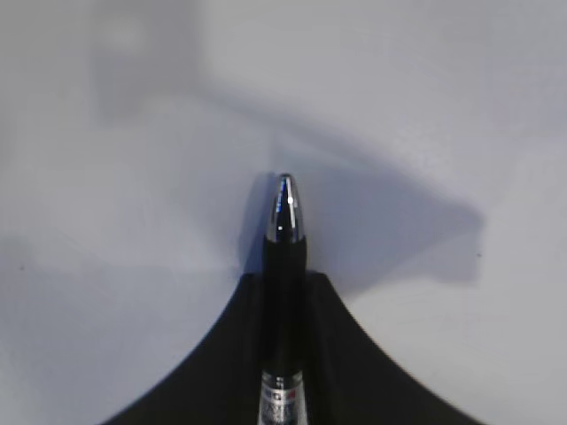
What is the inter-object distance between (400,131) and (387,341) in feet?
0.196

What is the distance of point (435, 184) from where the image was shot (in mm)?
109

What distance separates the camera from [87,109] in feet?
0.340

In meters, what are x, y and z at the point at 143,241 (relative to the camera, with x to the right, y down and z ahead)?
(-0.037, 0.012, 0.114)

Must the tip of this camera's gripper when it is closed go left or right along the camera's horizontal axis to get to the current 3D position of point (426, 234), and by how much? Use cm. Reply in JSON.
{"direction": "right", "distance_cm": 3.8}

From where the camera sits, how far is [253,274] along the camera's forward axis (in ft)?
0.377

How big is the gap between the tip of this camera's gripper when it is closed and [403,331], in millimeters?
37

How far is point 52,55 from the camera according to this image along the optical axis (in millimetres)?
100

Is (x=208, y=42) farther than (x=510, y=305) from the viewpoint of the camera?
No

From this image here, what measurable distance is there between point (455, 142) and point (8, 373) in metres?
0.140

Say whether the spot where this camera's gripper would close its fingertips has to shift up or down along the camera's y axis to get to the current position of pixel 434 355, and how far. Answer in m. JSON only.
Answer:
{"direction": "down", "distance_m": 0.020}

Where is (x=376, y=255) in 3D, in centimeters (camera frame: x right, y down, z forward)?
(2.4, 1.6, 11.5)

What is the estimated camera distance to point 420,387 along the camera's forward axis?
0.069 m

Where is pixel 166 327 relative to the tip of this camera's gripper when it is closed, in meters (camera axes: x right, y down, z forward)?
(-0.032, 0.011, 0.002)

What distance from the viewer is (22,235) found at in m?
0.114

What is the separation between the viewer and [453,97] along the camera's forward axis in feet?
0.336

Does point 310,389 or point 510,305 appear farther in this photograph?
point 510,305

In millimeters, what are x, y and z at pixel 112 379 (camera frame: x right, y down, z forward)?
(-51, 54, 129)

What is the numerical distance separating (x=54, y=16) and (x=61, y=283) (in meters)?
0.068

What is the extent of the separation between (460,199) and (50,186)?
0.338ft

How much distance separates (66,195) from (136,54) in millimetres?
40

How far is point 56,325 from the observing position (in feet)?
0.402

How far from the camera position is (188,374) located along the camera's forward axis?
0.236 feet

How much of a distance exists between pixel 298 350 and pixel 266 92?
66mm
